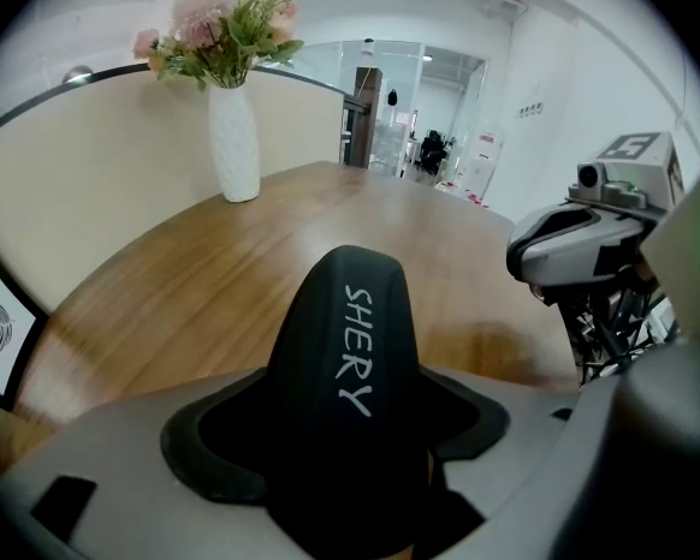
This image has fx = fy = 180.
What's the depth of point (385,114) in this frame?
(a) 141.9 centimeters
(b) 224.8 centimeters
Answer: (b)
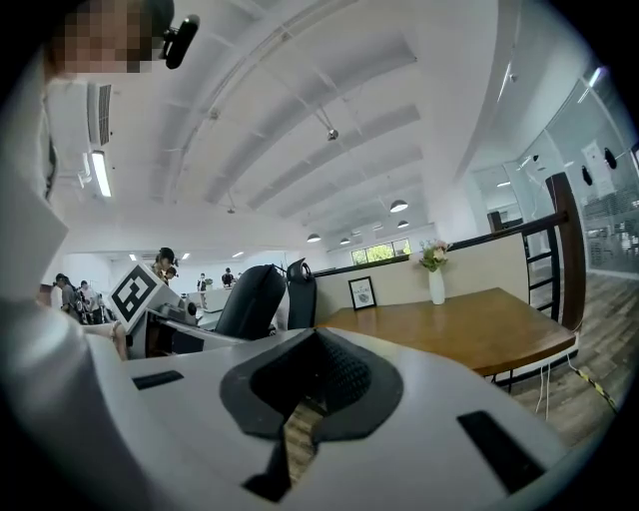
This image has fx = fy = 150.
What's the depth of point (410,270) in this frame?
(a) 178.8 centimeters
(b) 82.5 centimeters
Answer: (b)
